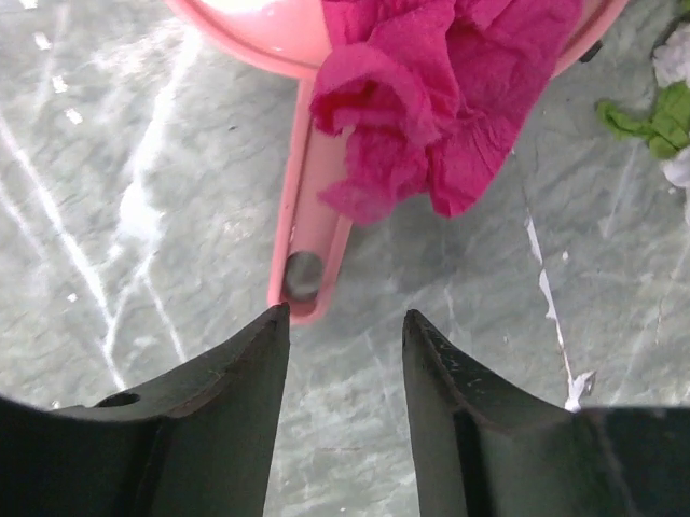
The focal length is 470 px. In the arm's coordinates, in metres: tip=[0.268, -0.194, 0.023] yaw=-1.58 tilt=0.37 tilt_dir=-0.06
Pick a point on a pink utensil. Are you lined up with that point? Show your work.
Pink utensil: pixel (268, 31)
Going straight down, the gripper lands at: (346, 290)
Offset right in the image ≈ -0.019 m
Offset up in the image ≈ 0.082 m
Image right, in the arm's axes = (cos(yaw), sin(yaw)) = (cos(-1.58), sin(-1.58)) = (-0.009, -1.000)
Image up, in the arm's axes = (-sin(yaw), cos(yaw)) = (1.000, -0.009)
Move = offset right · image right + offset up · image up = -0.019 · (-0.009, -1.000) + 0.082 · (1.000, -0.009) = (0.082, 0.018) m
Goal = tip + move = (0.268, -0.194) + (0.082, 0.018) = (0.350, -0.176) m
Length of the move = √(0.082² + 0.018²) = 0.084 m
Lined up (within 0.02 m)? 0.084 ≥ 0.02, so no
